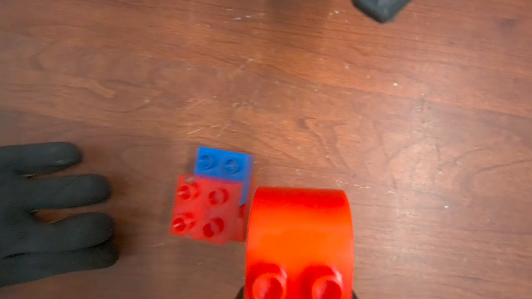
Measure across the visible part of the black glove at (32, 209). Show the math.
True span ≈ 9.4 cm
Edges: (27, 145), (38, 278)
Apparent span = √((38 − 27)² + (278 − 145)²) = 133 px
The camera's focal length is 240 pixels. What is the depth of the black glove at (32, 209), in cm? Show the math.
Distance from the camera = focal length × true span ÷ apparent span = 240 × 9.4 ÷ 133 = 17.0 cm
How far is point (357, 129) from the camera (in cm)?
18.9
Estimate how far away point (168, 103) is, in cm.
19.6
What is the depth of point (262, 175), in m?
0.19
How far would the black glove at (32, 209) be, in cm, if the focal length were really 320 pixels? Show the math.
Distance from the camera = focal length × true span ÷ apparent span = 320 × 9.4 ÷ 133 = 22.6 cm
